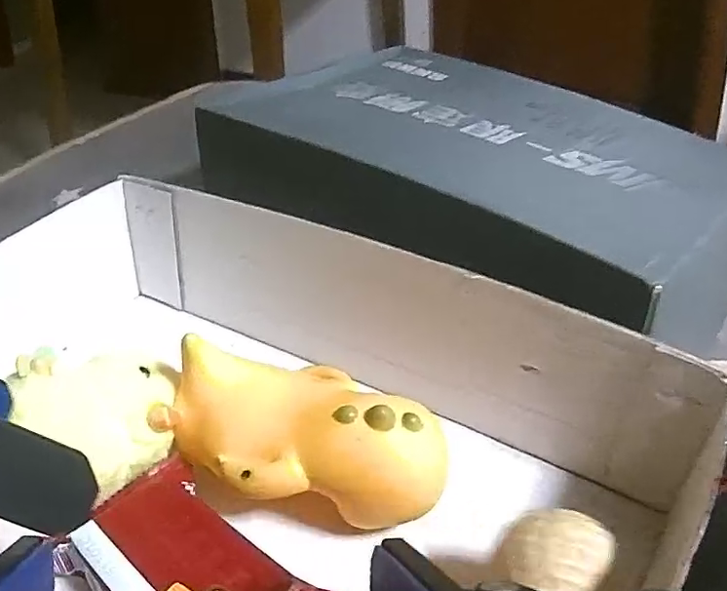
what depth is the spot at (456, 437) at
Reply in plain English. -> 27.4 cm from the camera.
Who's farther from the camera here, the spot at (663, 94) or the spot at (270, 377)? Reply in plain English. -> The spot at (663, 94) sits farther back.
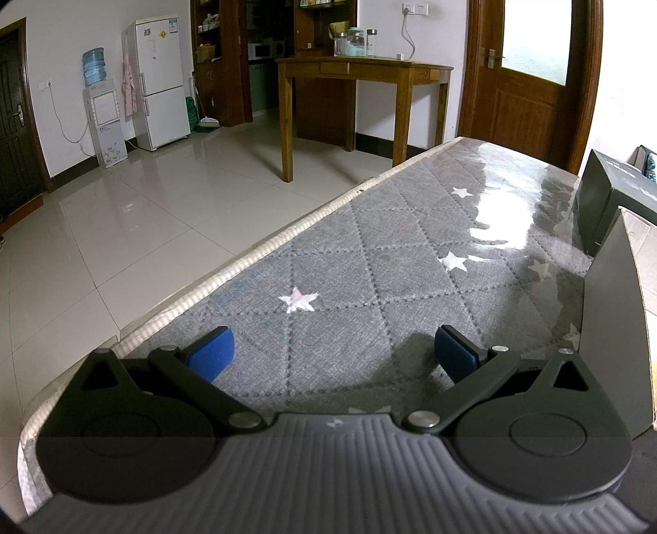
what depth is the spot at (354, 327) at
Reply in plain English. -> 16.3 cm from the camera.
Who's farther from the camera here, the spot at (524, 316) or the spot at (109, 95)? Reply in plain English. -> The spot at (109, 95) sits farther back.
